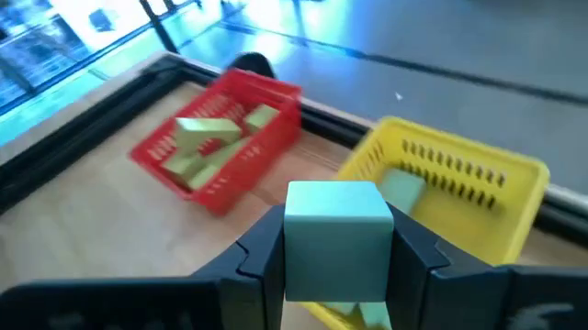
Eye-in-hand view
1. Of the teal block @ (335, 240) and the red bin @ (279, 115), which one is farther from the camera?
the red bin
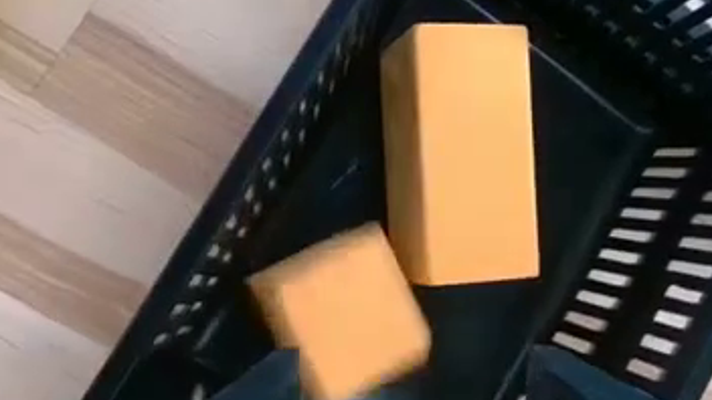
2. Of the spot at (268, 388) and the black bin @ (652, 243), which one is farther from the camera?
the black bin @ (652, 243)
